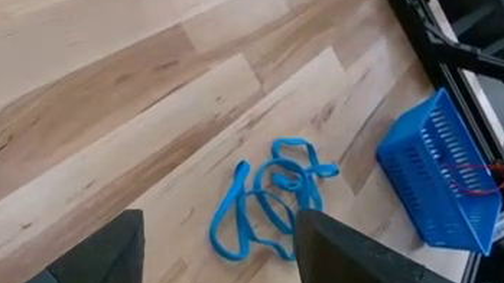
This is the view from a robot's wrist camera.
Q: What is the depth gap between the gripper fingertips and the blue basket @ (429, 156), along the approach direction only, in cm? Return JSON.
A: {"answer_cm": 33.2}
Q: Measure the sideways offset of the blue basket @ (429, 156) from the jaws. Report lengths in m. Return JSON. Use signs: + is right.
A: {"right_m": 0.230}
